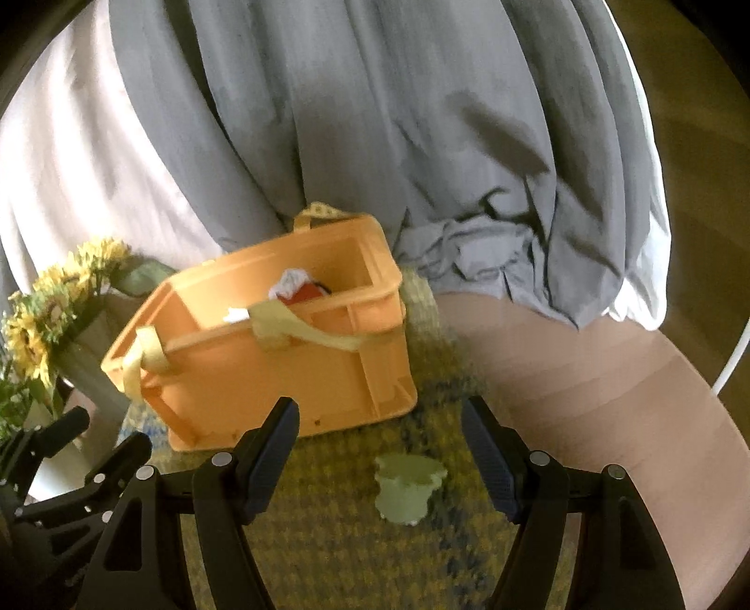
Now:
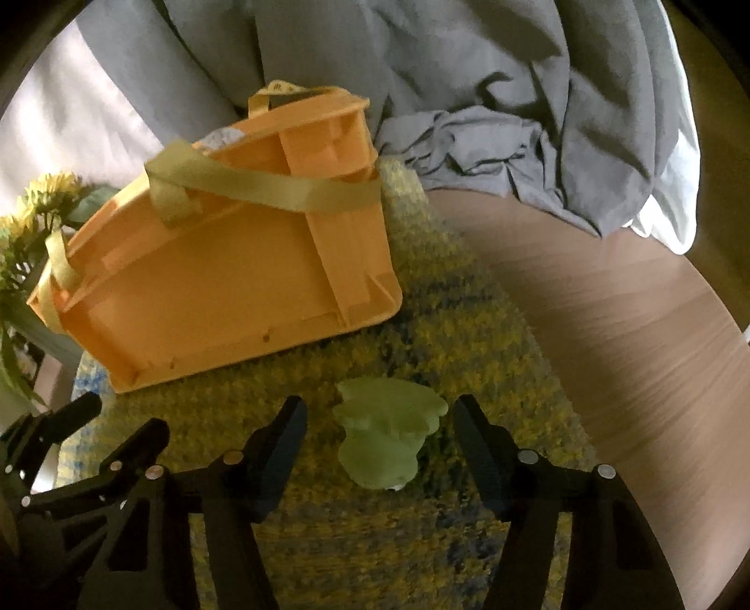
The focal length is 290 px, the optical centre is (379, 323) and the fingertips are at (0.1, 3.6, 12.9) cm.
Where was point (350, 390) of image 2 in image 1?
[383, 461]
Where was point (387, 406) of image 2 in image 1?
[407, 470]
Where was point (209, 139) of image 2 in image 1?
[284, 282]
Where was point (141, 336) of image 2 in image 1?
[209, 411]
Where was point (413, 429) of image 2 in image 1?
[425, 483]
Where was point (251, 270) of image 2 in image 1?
[314, 379]
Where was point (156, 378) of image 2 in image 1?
[217, 443]
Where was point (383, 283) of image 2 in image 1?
[403, 385]
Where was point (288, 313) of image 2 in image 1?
[335, 406]
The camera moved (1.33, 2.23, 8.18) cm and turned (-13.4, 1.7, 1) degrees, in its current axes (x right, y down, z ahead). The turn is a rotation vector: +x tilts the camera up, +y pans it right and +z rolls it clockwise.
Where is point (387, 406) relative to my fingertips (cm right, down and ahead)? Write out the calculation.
In image 1: (407, 470)
Lens distortion: too large to triangulate
Depth ≈ 13.4 cm
Right of the camera ≈ 0.4 cm
Down from the camera ≈ 4.0 cm
Offset = (right, down, depth) - fingertips = (0.4, 4.0, 13.4) - (0.1, 3.6, 12.9) = (0.3, 0.4, 0.5) cm
Between the fingers? yes
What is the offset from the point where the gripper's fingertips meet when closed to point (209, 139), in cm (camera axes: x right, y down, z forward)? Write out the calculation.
In image 1: (284, 282)
Lens distortion: too large to triangulate
Depth ≈ 11.8 cm
Right of the camera ≈ -9.6 cm
Down from the camera ≈ -10.4 cm
Offset = (right, down, depth) - fingertips = (-9.6, -10.4, 11.8) - (0.1, 3.6, 12.9) = (-9.7, -14.0, -1.1) cm
Between the fingers? no
